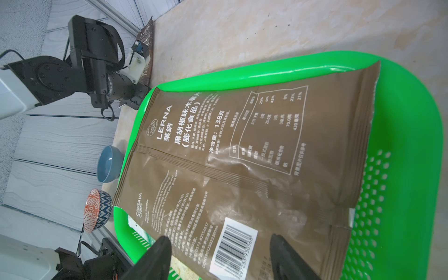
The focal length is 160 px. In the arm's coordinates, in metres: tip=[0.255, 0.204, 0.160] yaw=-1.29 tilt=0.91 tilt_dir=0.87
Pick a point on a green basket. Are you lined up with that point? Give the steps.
Green basket: at (388, 253)
Going straight down, the gripper lands at: (257, 225)
Offset right in the picture ≈ 0.080 m
Offset up in the picture ≈ -0.007 m
Picture right, in the arm's axes = (cos(yaw), sin(yaw)) = (cos(-1.29), sin(-1.29)) = (0.277, -0.961)
Picture up, in the arm's axes = (-sin(yaw), cos(yaw)) = (0.961, 0.277)
Move = offset right × picture right + offset up × picture up = 0.080 × (0.277, -0.961) + (-0.007) × (0.961, 0.277) = (0.015, -0.079) m
Goal = tip + move = (0.255, 0.204) + (0.015, -0.079) = (0.270, 0.125) m
Length of the move = √(0.015² + (-0.079)²) = 0.080 m
Lined up (within 0.02 m)? 0.080 ≥ 0.02, so no
